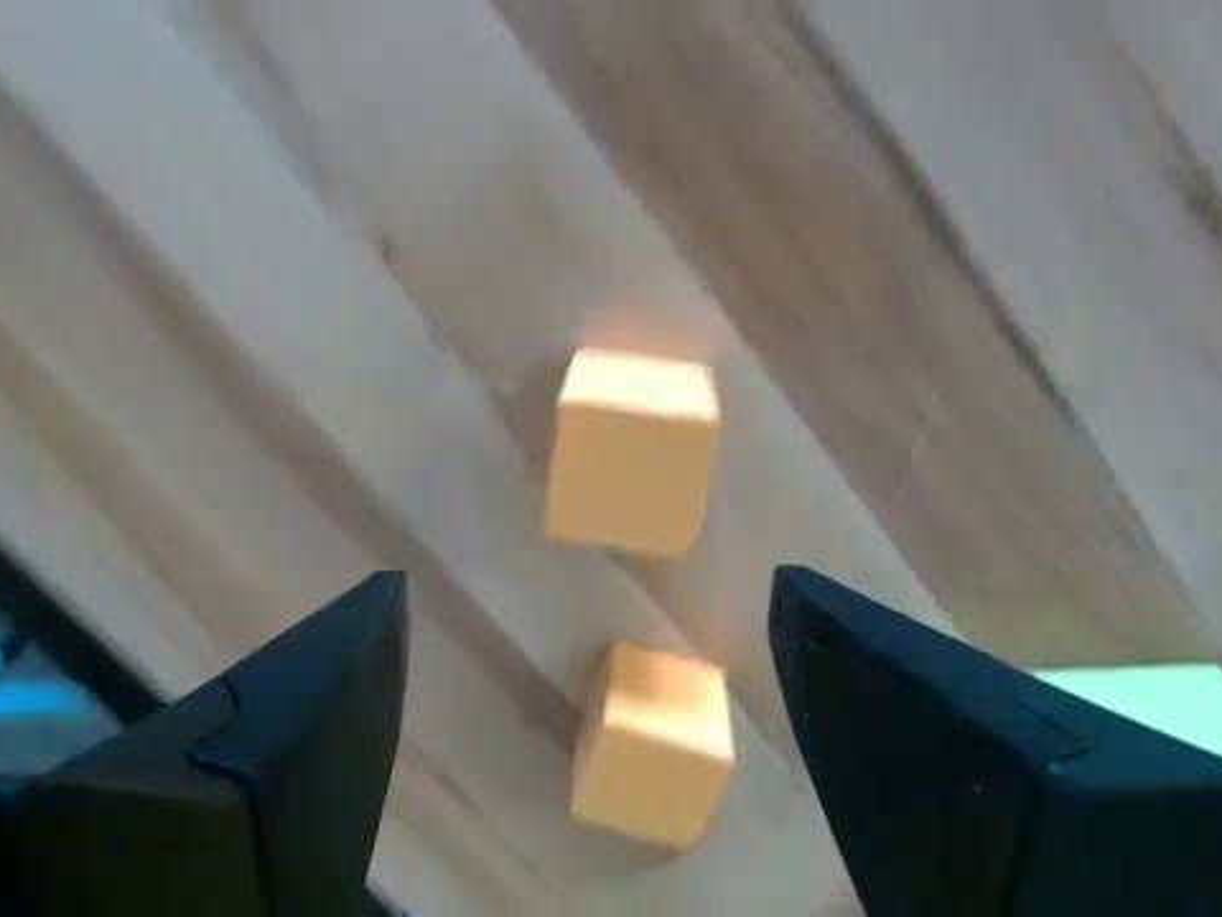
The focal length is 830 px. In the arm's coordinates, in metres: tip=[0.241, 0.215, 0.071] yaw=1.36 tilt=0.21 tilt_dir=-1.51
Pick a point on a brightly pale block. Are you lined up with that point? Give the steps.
Brightly pale block: pixel (653, 767)
Spot straight below the gripper: (631, 462)
Offset right in the picture ~ 0.009 m
Offset up in the picture ~ -0.072 m
Picture right, in the arm's axes = (cos(yaw), sin(yaw)) = (cos(1.36), sin(1.36)) = (0.209, 0.978)
Picture up, in the arm's axes = (-sin(yaw), cos(yaw)) = (-0.978, 0.209)
Move = offset right * picture right + offset up * picture up = 0.009 * (0.209, 0.978) + (-0.072) * (-0.978, 0.209) = (0.072, -0.006) m
Target = tip + move = (0.241, 0.215) + (0.072, -0.006) = (0.313, 0.209) m
Distance to move = sqrt(0.072**2 + (-0.006)**2) = 0.072 m
Lined up (within 0.02 m)? 0.072 >= 0.02, so no
